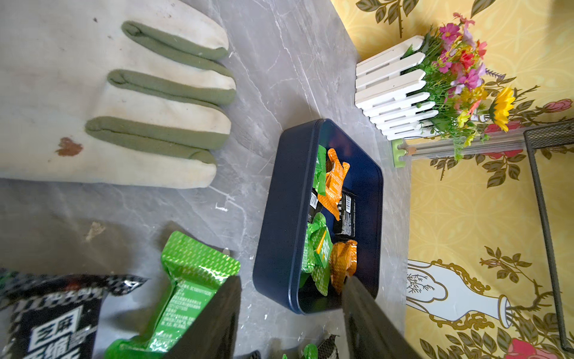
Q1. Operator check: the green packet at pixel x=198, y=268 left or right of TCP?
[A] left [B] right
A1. A

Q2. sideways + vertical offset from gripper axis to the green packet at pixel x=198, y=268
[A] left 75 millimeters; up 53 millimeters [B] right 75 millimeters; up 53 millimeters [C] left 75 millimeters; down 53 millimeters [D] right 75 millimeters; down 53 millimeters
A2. C

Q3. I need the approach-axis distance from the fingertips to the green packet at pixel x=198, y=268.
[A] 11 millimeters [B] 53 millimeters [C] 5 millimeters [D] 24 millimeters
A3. B

